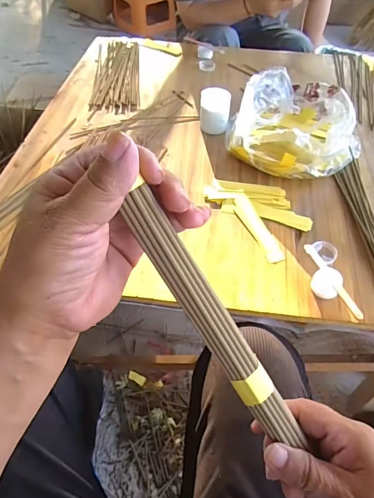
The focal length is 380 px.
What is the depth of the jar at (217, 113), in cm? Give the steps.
Edges: (216, 86), (212, 135)
Physical size ≈ 9.3 cm
Size in pixels = √((216 - 212)² + (135 - 86)²) = 49 px
Depth = focal length · physical size / size in pixels = 380 · 9.3 / 49 = 72.1 cm
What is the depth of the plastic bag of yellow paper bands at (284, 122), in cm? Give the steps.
Edges: (225, 137), (358, 137)
Physical size ≈ 24.1 cm
Size in pixels = 358 - 225 = 133 px
Depth = focal length · physical size / size in pixels = 380 · 24.1 / 133 = 68.9 cm
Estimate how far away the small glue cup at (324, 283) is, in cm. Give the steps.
Edges: (310, 283), (343, 283)
Physical size ≈ 4.4 cm
Size in pixels = 343 - 310 = 33 px
Depth = focal length · physical size / size in pixels = 380 · 4.4 / 33 = 50.7 cm
